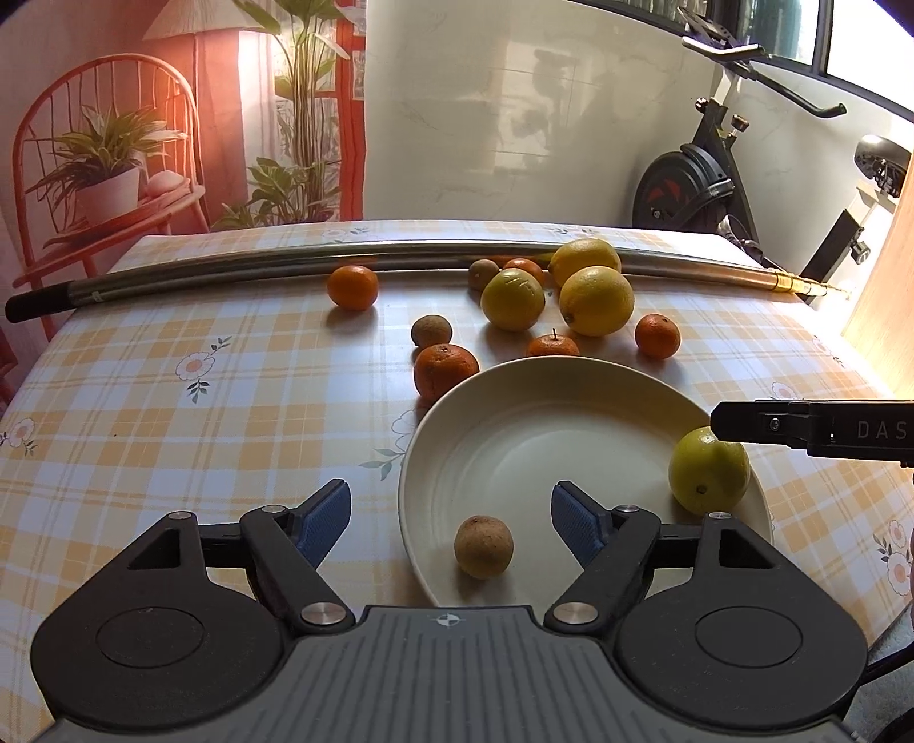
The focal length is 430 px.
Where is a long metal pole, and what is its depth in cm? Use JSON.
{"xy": [286, 269], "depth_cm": 35.4}
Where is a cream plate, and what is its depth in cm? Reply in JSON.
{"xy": [572, 378], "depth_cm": 25.8}
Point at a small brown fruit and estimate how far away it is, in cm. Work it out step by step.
Position in the image: (483, 546)
Endpoints: (454, 537), (512, 557)
Apparent size = sqrt((512 - 454)^2 + (557 - 537)^2) = 61 px
Physical size ≈ 2.5 cm
Distance from the camera = focal length * physical size / apparent size = 430 * 2.5 / 61 = 17.6 cm
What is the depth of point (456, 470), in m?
0.22
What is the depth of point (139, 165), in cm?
58.1
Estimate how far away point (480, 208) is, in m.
1.45
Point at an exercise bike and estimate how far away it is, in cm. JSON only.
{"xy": [703, 183], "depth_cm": 100.2}
